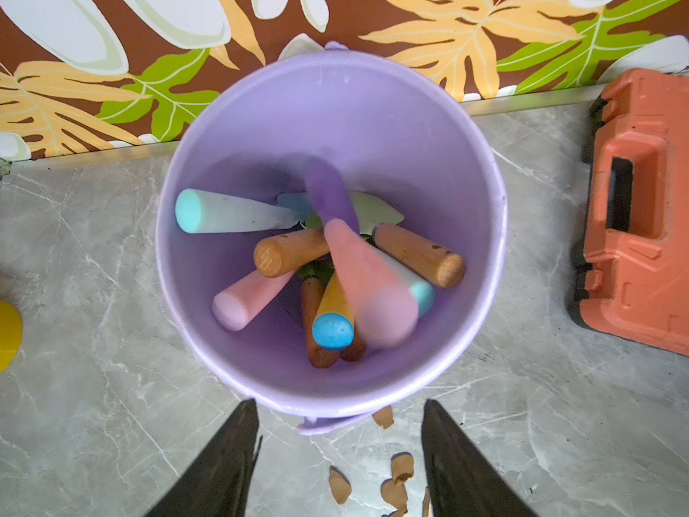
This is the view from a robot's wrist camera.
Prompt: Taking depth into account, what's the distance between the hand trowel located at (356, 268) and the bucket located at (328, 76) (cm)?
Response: 12.5 centimetres

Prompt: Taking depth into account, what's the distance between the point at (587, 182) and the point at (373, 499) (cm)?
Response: 40.9 centimetres

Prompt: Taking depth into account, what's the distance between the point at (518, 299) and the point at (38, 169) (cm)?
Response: 65.0 centimetres

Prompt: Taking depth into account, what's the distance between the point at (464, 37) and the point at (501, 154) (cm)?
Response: 13.1 centimetres

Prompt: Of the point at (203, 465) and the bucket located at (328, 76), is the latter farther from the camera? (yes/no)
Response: yes

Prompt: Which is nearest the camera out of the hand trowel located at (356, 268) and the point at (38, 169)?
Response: the hand trowel located at (356, 268)

